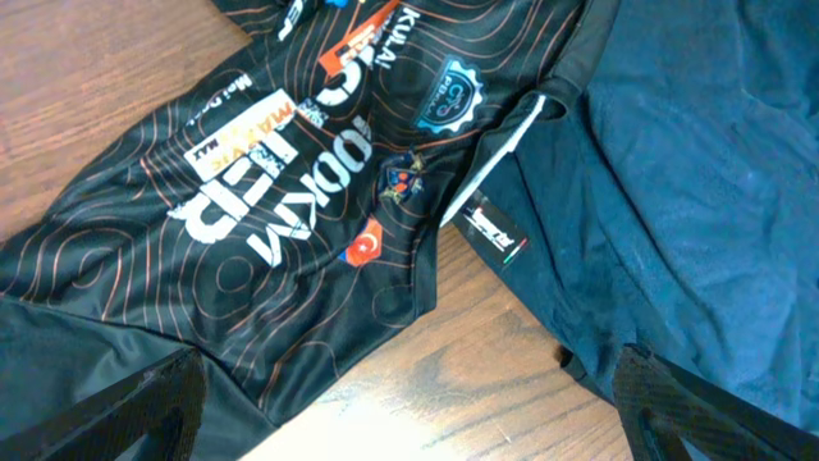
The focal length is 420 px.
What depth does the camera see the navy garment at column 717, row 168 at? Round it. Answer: 26 cm.
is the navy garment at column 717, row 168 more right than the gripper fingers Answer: Yes.
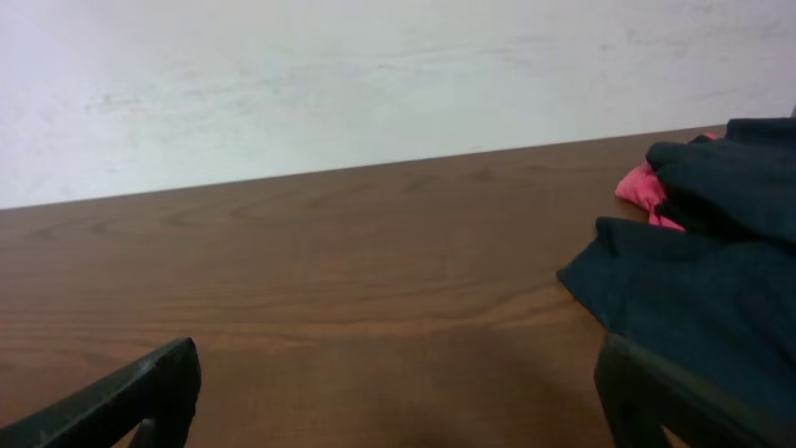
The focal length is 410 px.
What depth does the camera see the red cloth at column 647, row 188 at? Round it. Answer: 41 cm.
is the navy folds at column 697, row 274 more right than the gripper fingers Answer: Yes.
